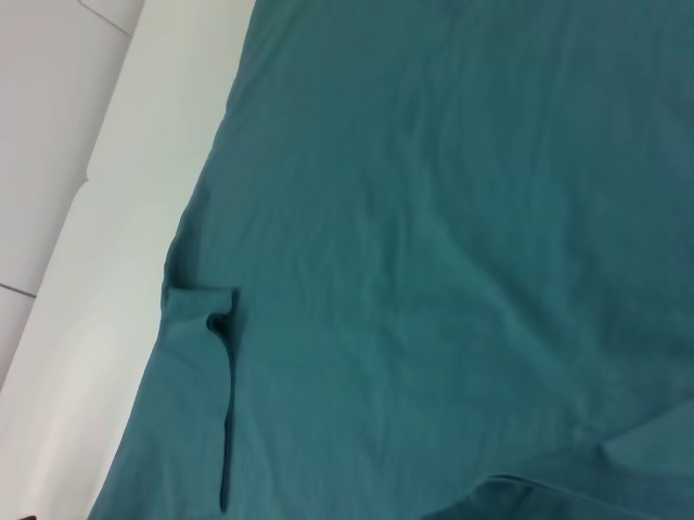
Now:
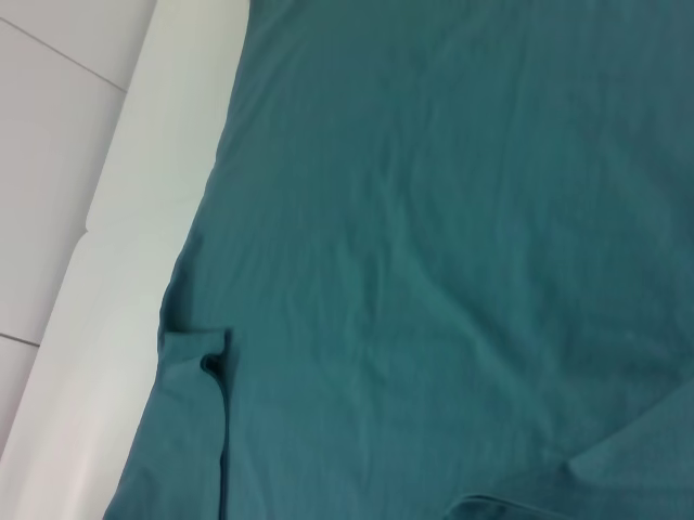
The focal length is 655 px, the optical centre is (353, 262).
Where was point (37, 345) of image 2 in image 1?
[33, 295]
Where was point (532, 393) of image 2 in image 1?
[566, 371]
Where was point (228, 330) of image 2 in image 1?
[236, 290]
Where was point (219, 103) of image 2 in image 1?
[231, 52]
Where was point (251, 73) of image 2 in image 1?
[266, 21]
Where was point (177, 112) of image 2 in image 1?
[185, 59]
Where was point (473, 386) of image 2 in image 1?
[500, 360]
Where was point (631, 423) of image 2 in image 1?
[676, 407]
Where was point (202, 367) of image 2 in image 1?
[207, 326]
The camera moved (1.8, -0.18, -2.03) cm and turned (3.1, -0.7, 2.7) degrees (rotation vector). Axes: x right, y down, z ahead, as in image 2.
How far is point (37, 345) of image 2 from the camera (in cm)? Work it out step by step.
Match in image 1: (33, 295)
Lens distortion: small
With the camera's turn undone = (33, 295) rotated by (-3.1, 0.7, -2.7) degrees = (44, 345)
Shift in x = 44 - 37 = 7 px, too small to triangulate
Estimated depth ~ 86.4 cm
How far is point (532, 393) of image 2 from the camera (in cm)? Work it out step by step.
Match in image 1: (566, 371)
Lens distortion: small
With the camera's turn undone = (566, 371) rotated by (-3.1, 0.7, -2.7) degrees = (583, 398)
Shift in x = 583 - 532 = 51 px
Pixels from centre = 583 - 353 = 230 px
Depth = (focal length * move right - pixels from centre * move ahead) / shift = (655 * 1.8 - 230 * (-2.03)) / 51 = (1179 - (-466.9)) / 51 = 1645.9 / 51 = 32.3 cm
